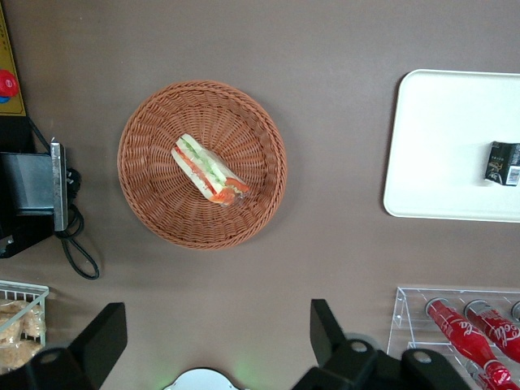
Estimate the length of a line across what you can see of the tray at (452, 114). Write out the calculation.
Physical span ≈ 26.8 cm
Edges: (451, 219), (458, 72)
Apparent span = √((458 - 451)² + (219 - 72)²) = 147 px
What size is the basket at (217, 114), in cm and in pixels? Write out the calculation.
Physical span ≈ 29.2 cm
Edges: (202, 81), (202, 249)
Apparent span = 249 - 81 = 168 px
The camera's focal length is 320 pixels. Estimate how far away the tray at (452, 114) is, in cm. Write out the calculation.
Depth = focal length × physical span / apparent span = 320 × 26.8 / 147 = 58.3 cm
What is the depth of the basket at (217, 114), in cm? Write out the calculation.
Depth = focal length × physical span / apparent span = 320 × 29.2 / 168 = 55.6 cm
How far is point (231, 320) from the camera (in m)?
0.68
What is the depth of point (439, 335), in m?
0.67
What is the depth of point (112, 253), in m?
0.65
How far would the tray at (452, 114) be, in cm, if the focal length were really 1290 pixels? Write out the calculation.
Depth = focal length × physical span / apparent span = 1290 × 26.8 / 147 = 235.2 cm
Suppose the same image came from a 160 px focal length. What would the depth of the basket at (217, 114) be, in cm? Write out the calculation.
Depth = focal length × physical span / apparent span = 160 × 29.2 / 168 = 27.8 cm
